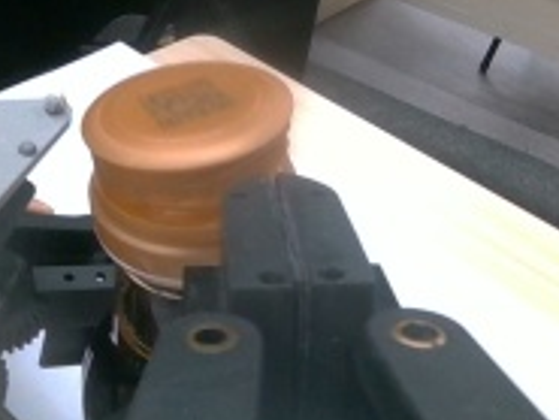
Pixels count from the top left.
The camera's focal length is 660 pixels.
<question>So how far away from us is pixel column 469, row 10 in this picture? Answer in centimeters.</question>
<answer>roughly 150.2 cm</answer>
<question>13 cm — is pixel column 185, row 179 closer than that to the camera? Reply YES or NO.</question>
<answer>YES</answer>
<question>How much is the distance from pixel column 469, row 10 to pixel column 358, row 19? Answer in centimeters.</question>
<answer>roughly 58.4 cm</answer>
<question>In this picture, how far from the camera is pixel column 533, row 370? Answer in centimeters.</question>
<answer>roughly 37.3 cm</answer>
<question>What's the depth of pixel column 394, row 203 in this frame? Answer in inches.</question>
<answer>roughly 19.4 in</answer>
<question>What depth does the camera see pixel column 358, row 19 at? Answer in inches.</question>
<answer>roughly 80.2 in</answer>
